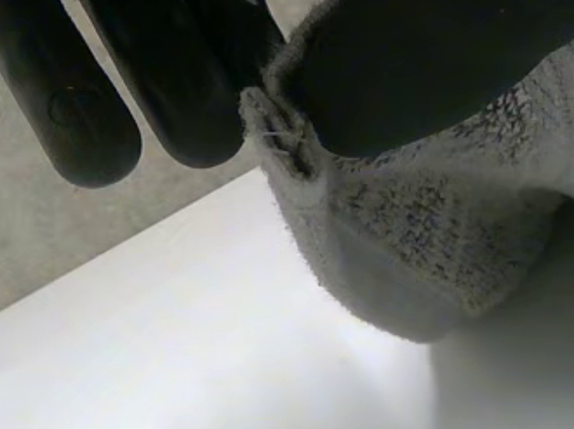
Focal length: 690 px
Based on this photo, what's the distance between pixel (153, 421) and pixel (188, 184) in millimetres? Return JSON.
Answer: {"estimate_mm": 349}
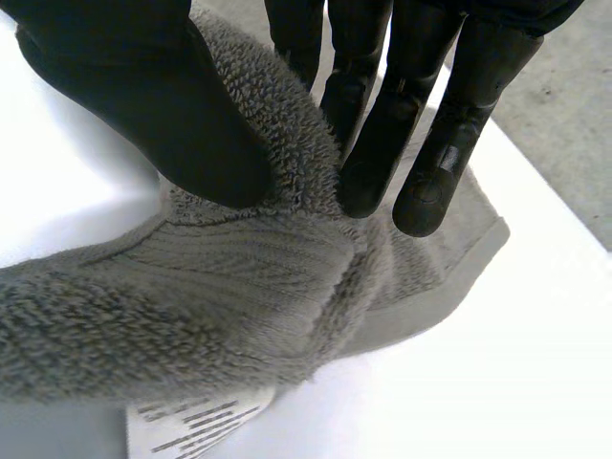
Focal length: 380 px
Based on this photo, what's the distance between pixel (414, 429) and pixel (435, 412) in millimetres? Return JSON.
Answer: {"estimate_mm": 27}
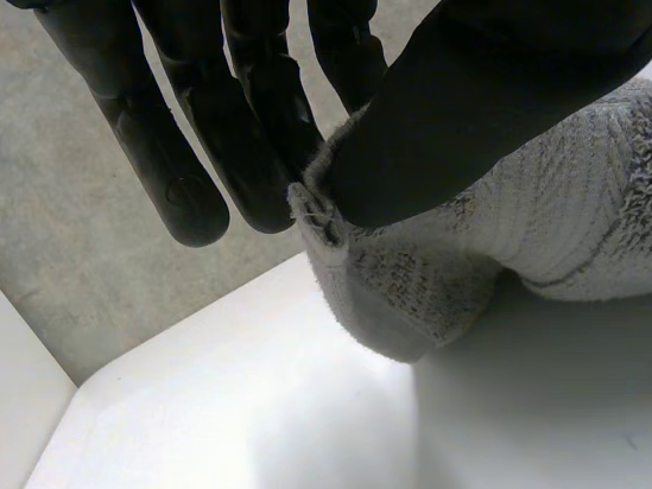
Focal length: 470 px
Based on this photo, what's the distance between pixel (17, 421) and pixel (216, 393) in millimetres? Return JSON.
Answer: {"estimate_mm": 246}
